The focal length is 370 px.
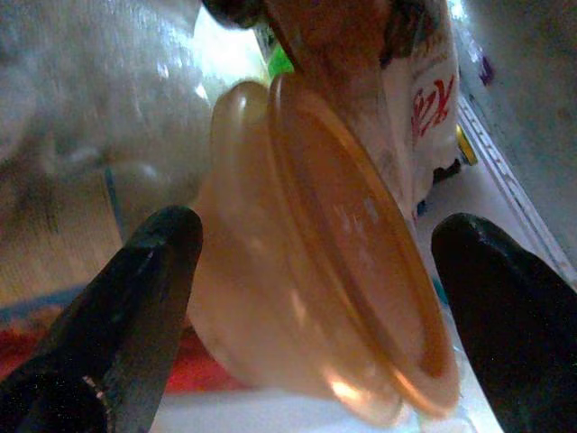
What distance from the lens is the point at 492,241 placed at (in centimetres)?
7.9

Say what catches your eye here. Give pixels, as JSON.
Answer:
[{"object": "orange-tinted plastic tub", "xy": [315, 271]}]

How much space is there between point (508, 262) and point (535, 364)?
0.019 meters

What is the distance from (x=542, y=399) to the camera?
0.062 metres

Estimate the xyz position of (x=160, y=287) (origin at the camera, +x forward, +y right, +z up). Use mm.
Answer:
(69, -25, -14)

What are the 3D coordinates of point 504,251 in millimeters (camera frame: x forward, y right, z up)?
(76, 44, -8)

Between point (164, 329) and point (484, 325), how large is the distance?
0.221 ft

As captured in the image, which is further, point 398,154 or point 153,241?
point 398,154

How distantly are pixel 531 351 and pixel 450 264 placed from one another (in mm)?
32

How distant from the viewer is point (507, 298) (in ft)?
0.232

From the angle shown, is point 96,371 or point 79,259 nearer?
point 96,371

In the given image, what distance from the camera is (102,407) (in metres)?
0.054

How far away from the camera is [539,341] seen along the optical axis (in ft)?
0.203

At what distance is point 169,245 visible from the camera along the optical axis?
78 mm

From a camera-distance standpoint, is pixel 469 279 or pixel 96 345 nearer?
pixel 96 345

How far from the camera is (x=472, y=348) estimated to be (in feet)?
0.270

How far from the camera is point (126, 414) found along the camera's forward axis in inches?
2.38

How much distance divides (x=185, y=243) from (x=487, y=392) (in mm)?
74
